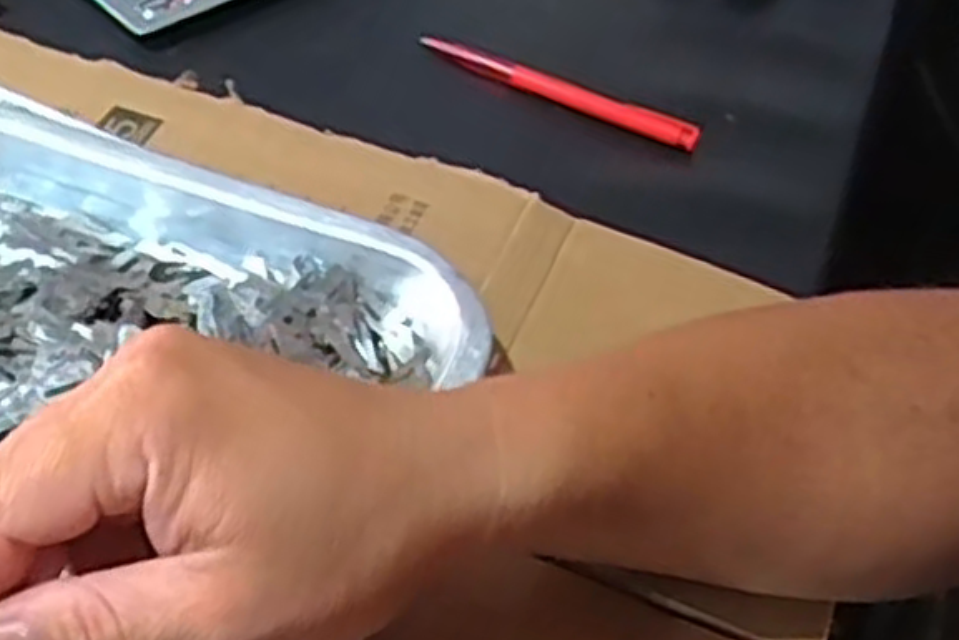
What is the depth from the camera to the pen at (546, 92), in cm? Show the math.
Opposite edges: (420, 42), (698, 141)
Physical size across the line of sight ≈ 14.3 cm
Size in pixels = √((698 - 420)² + (141 - 42)²) = 295 px
Focal length ≈ 1090 px
Distance = focal length × physical size / size in pixels = 1090 × 14.3 / 295 = 52.8 cm
